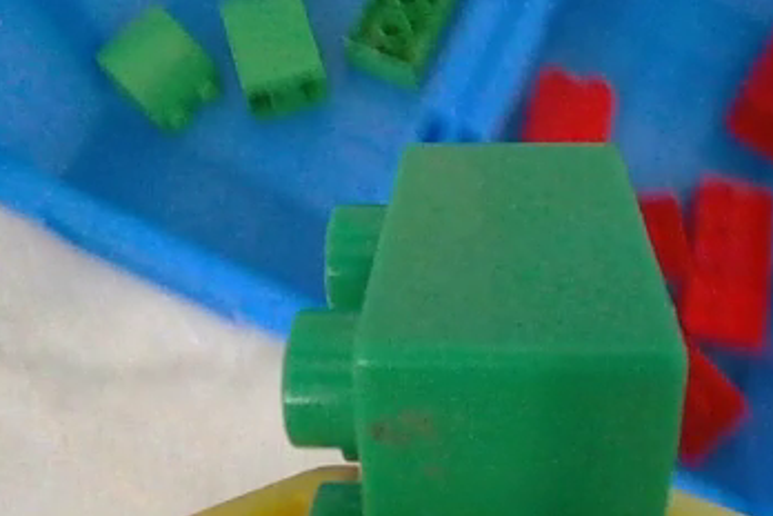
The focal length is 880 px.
<question>Excluding the object nearer the right edge of the view, which one remains, the larger green brick located at (500,363) or the small green lego located at (154,63)?</question>
<answer>the small green lego</answer>
<question>If a point cloud filter discards everything nearer than a cutoff distance, which of the small green lego located at (154,63) or the larger green brick located at (500,363) could survive while the other is cut?</question>
<answer>the small green lego</answer>
<question>If the small green lego located at (154,63) were pushed sideways until it fit snugly against the larger green brick located at (500,363), which way would it travel in the photo, left or right?</question>
<answer>right</answer>
